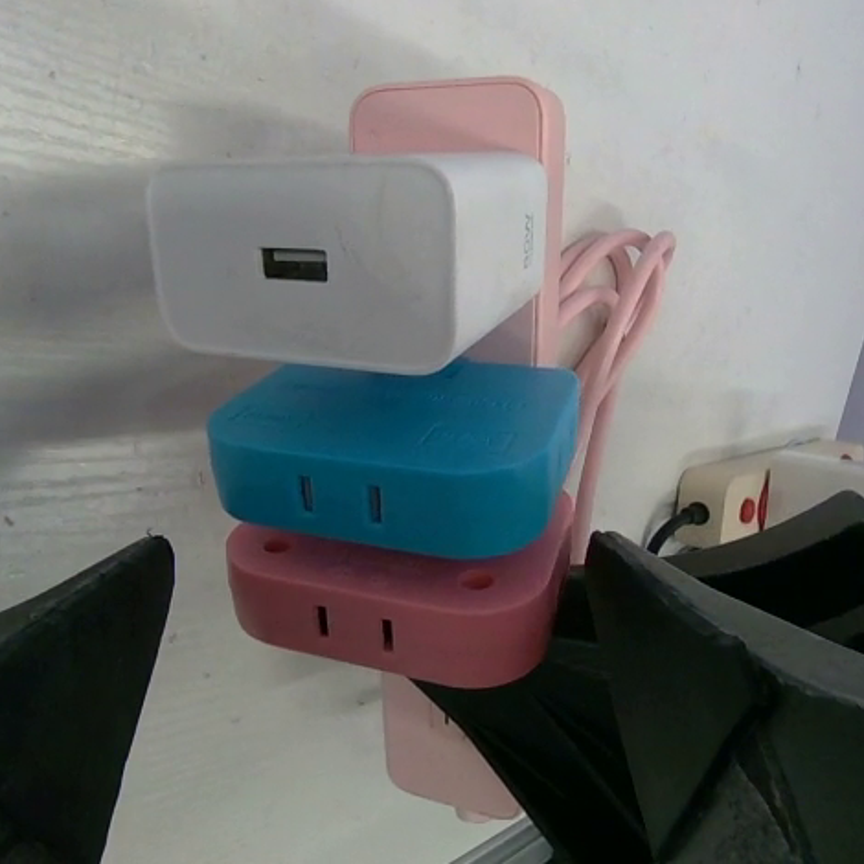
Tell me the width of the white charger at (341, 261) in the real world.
About 3.2 cm.
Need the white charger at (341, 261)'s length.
About 7.4 cm.
